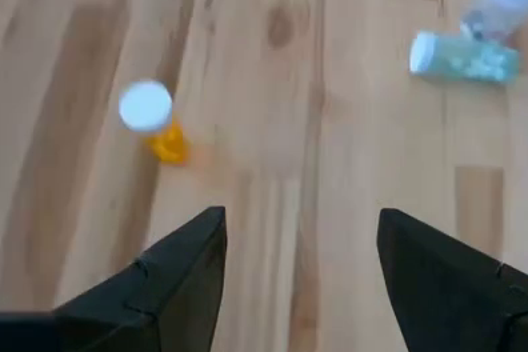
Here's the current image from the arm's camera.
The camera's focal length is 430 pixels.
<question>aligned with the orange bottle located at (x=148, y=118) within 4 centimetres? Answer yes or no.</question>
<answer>no</answer>
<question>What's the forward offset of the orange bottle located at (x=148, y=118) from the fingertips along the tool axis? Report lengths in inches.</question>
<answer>about 4.3 inches</answer>
